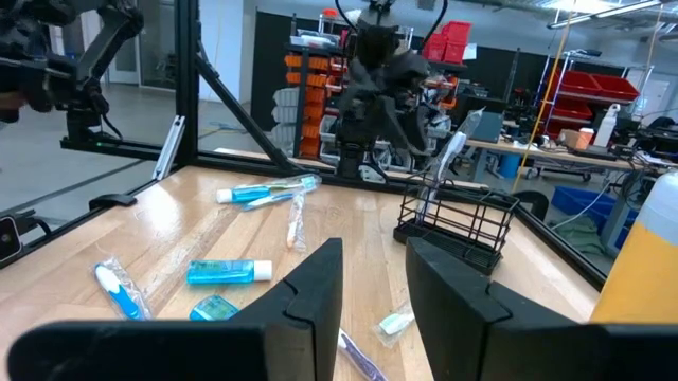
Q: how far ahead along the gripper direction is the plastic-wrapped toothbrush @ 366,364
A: Approx. 12.5 centimeters
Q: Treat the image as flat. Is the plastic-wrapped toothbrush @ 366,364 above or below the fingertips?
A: Below
